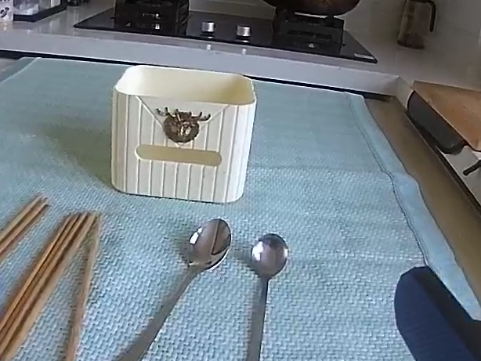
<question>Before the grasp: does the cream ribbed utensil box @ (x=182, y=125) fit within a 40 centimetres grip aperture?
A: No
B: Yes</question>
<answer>B</answer>
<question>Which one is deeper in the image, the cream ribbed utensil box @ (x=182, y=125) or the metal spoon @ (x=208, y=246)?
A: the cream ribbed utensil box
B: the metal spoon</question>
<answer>A</answer>
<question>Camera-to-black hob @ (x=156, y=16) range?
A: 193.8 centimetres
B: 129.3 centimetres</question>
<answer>B</answer>
